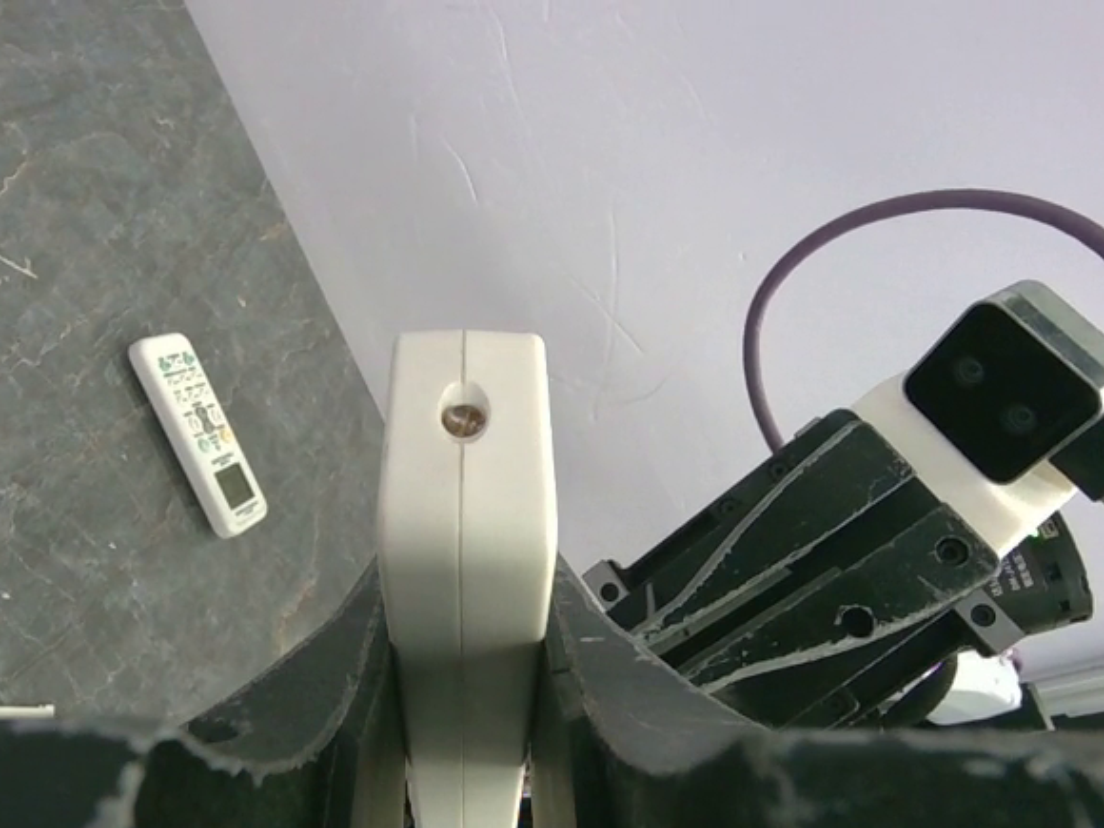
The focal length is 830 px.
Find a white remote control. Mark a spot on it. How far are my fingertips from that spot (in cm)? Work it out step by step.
Where the fingertips would meet: at (469, 562), depth: about 14.9 cm
White remote control: at (166, 362), depth: about 50.2 cm
Forward = object depth - fingertip depth = 50.2 - 14.9 = 35.3 cm
Right of the fingertips: about -19.0 cm
Down from the fingertips: about -7.8 cm
Total distance = sqrt(forward^2 + right^2 + down^2) = sqrt(35.3^2 + (-19.0)^2 + (-7.8)^2) = 40.8 cm
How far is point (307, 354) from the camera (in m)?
0.72
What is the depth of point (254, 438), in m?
0.60
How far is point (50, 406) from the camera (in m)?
0.43
